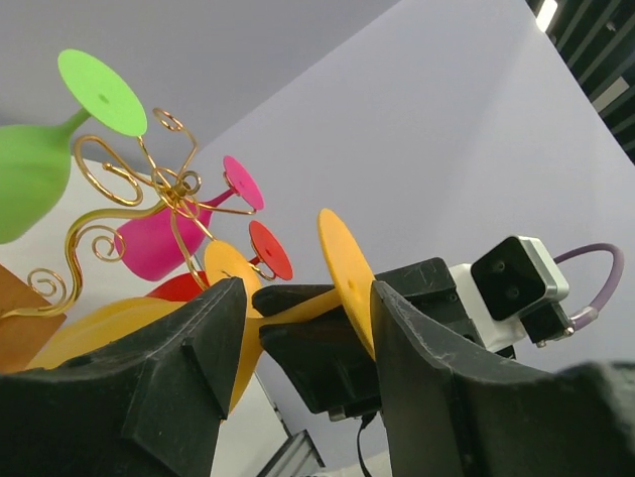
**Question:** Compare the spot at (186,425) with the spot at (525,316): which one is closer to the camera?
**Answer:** Should be the spot at (186,425).

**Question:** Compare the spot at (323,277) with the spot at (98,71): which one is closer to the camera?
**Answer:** Should be the spot at (98,71).

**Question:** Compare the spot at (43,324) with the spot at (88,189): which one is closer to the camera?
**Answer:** Should be the spot at (43,324).

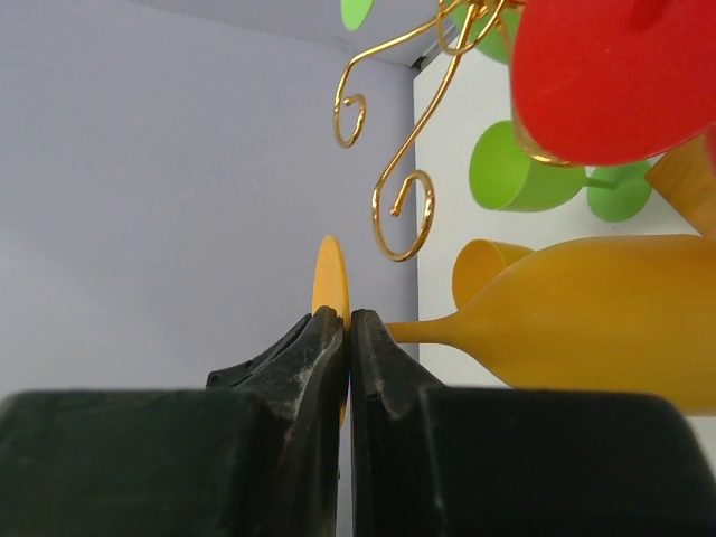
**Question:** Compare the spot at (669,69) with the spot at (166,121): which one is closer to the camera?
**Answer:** Should be the spot at (669,69).

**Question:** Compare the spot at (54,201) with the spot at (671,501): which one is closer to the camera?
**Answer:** Should be the spot at (671,501).

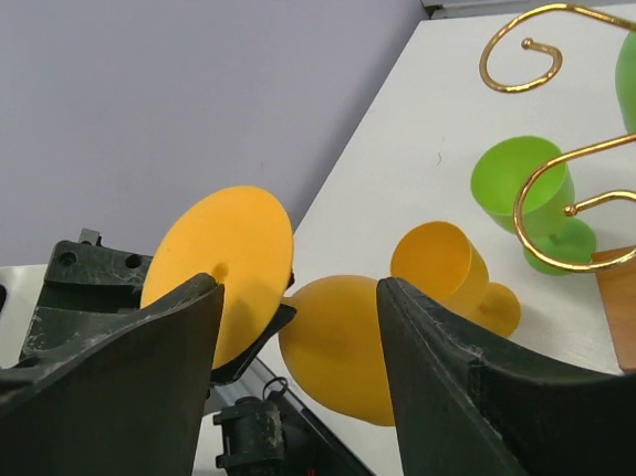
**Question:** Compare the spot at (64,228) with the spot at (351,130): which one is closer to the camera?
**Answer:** Should be the spot at (64,228).

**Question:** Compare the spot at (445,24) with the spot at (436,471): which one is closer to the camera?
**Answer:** Should be the spot at (436,471).

